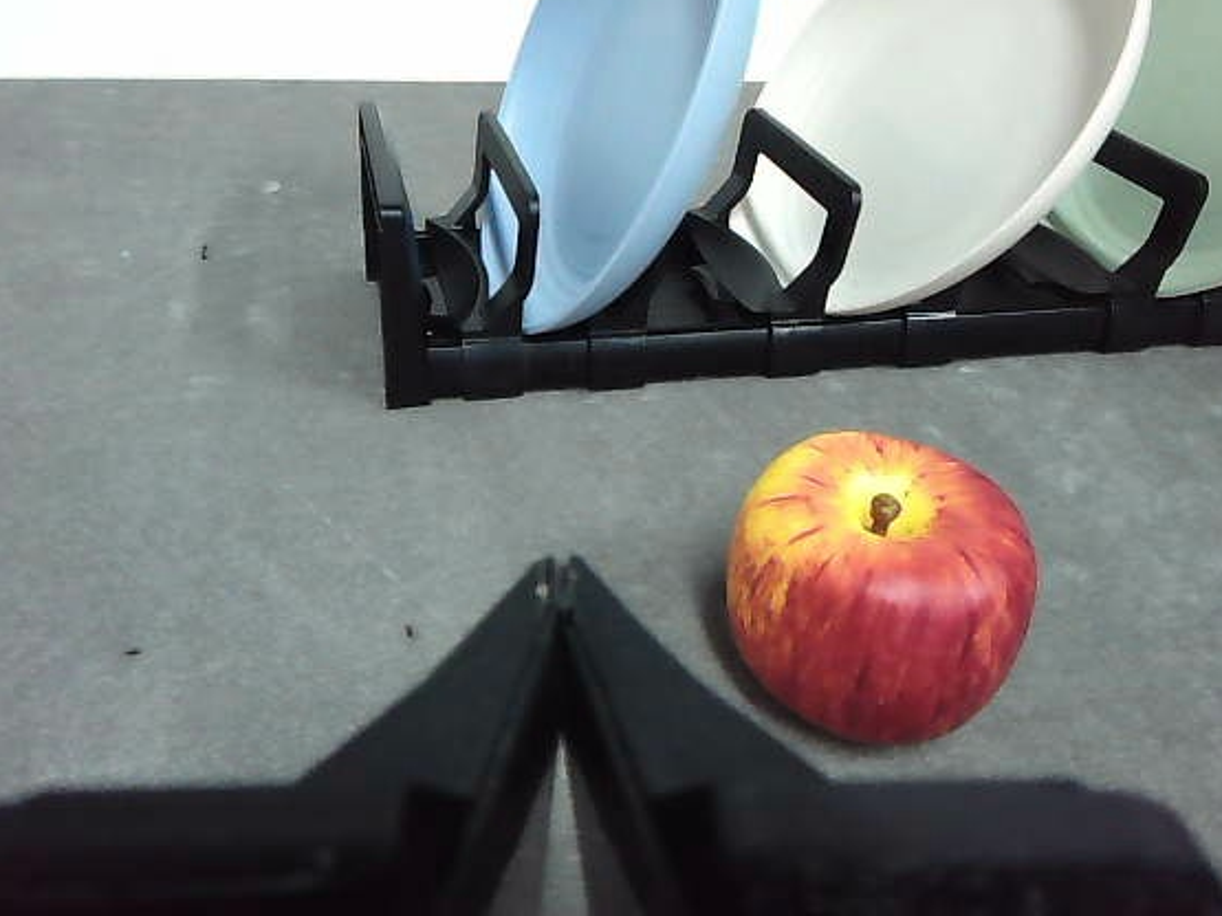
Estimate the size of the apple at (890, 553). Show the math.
Physical size ≈ 7.6 cm
Edge pixels: (817, 726), (936, 449)
Size in the image = √((936 − 817)² + (726 − 449)²) = 301 px
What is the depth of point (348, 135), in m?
0.609
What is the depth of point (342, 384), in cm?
38.3
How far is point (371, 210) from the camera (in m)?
0.426
